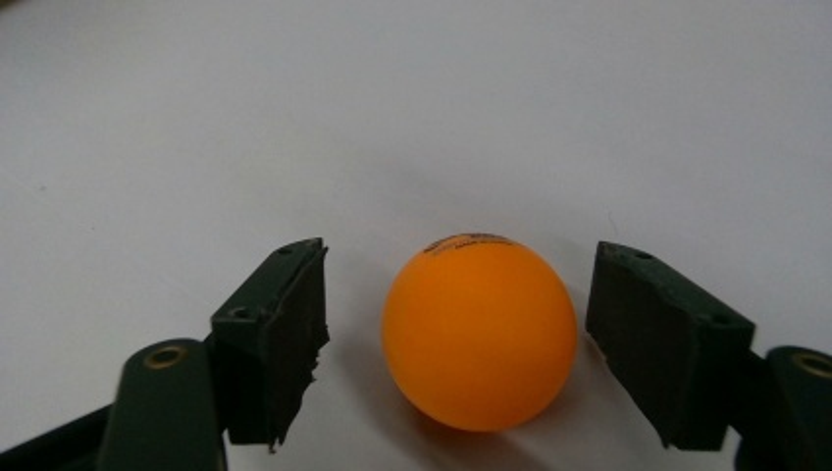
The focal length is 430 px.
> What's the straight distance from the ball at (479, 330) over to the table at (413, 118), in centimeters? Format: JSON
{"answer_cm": 9.7}
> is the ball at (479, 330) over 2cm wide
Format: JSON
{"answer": true}
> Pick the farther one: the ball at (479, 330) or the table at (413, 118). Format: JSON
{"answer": "table"}
